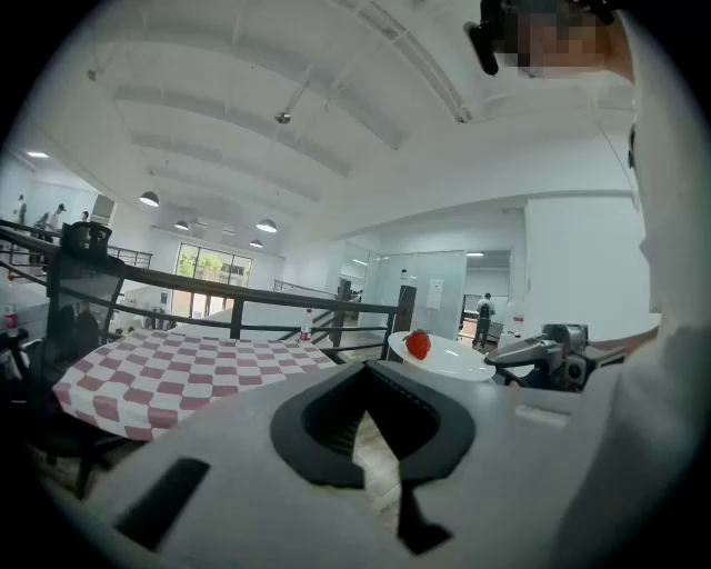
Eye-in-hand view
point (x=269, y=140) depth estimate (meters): 2.54
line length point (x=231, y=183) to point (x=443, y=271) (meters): 6.21
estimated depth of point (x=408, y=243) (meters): 4.49
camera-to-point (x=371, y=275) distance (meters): 5.15
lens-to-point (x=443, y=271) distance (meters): 3.73
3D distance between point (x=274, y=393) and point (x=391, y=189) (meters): 2.85
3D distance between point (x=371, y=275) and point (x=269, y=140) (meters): 4.31
